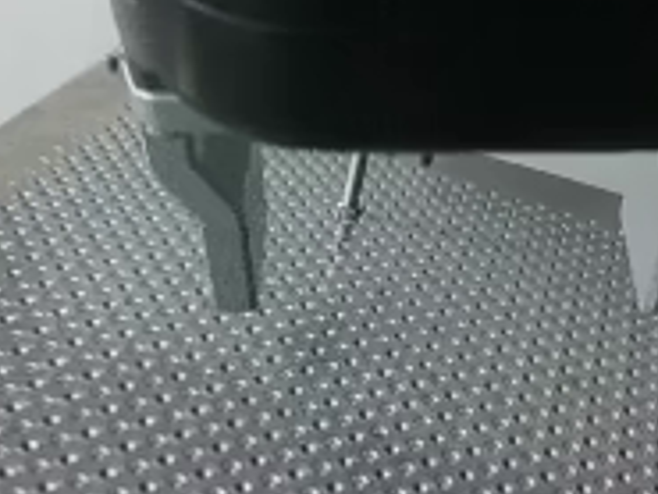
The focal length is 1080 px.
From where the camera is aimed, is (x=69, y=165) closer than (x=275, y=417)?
No

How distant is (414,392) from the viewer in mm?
603

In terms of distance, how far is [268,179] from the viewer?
0.782m

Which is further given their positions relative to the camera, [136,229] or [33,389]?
[136,229]

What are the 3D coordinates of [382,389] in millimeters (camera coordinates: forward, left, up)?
(601, -30, -79)

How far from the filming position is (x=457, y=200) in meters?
0.807

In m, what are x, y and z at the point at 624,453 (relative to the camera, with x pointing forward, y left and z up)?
(0.591, -0.163, -0.114)

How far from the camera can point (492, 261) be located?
74.1 centimetres

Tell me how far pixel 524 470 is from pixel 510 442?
2.1 centimetres

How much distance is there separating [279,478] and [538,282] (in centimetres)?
27.5

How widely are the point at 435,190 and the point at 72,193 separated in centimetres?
26.8

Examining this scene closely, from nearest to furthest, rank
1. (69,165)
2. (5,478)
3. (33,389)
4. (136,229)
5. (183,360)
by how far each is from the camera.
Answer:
(5,478), (33,389), (183,360), (136,229), (69,165)

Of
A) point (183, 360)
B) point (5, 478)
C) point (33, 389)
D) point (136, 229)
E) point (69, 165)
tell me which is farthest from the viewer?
point (69, 165)

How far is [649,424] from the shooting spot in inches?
24.23

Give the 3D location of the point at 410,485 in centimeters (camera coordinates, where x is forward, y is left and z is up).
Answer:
(54.0, -4.1, -11.9)

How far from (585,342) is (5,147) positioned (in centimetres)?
41.1

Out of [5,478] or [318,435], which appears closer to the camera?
[5,478]

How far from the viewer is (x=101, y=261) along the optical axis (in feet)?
2.151

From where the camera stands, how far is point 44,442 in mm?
521

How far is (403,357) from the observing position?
629 mm

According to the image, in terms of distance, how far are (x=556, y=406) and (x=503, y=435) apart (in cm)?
4.8

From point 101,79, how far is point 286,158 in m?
0.172

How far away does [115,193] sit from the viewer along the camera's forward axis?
725mm
